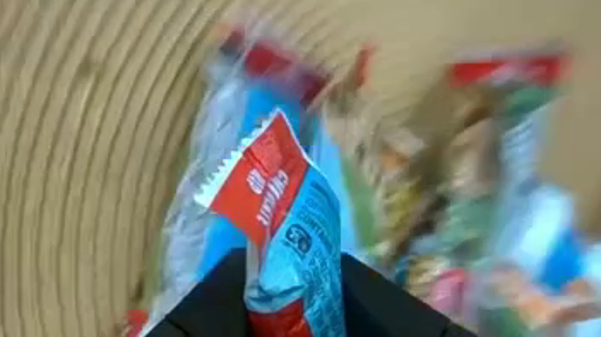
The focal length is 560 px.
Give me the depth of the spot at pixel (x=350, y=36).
19.7 centimeters
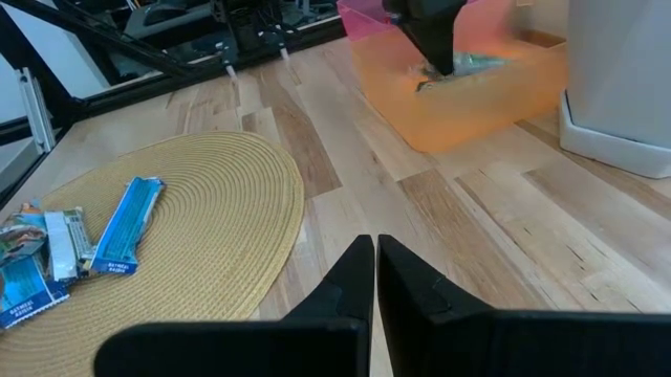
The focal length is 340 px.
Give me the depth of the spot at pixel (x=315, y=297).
6.7 centimeters
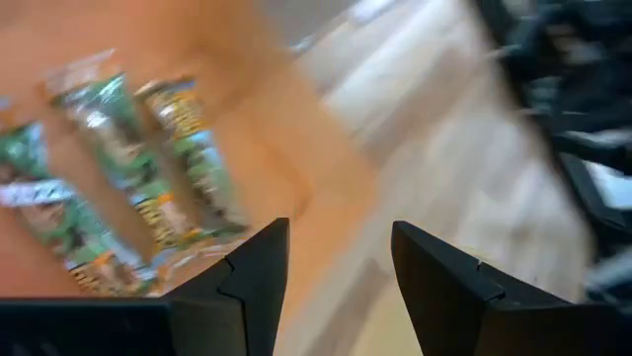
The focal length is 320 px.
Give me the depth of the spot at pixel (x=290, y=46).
29.0 centimeters
